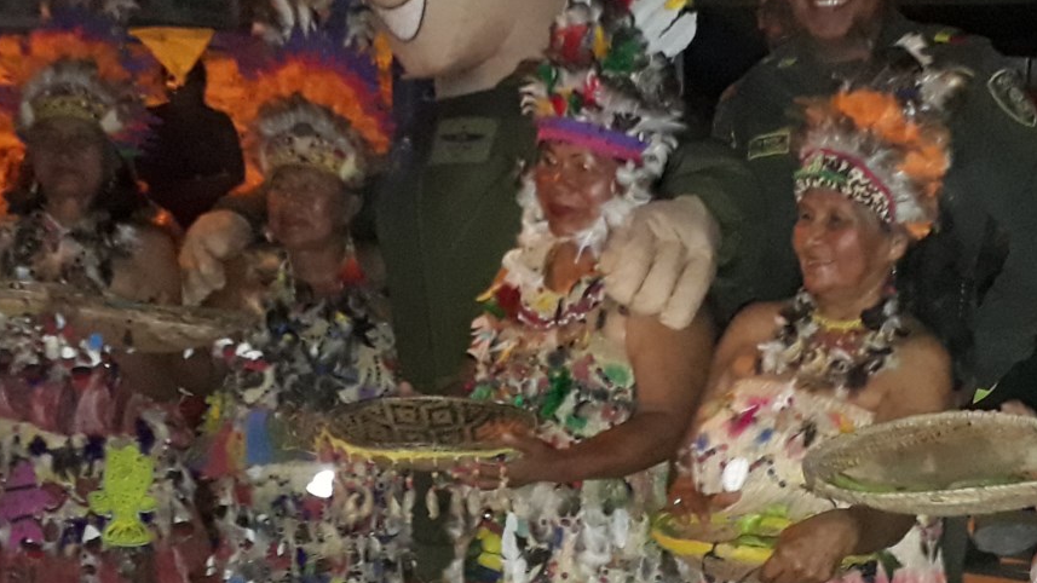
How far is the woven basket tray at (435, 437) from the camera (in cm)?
316.0
